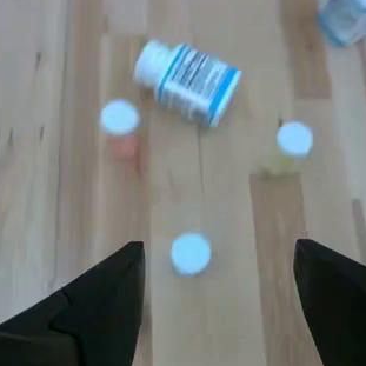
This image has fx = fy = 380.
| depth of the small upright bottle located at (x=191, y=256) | 25.0 cm. |
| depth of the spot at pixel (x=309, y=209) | 33.1 cm. |
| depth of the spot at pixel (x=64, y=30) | 37.2 cm. |
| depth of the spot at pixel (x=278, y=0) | 40.2 cm. |
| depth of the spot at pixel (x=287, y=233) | 32.3 cm. |
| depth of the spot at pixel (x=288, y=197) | 33.4 cm. |
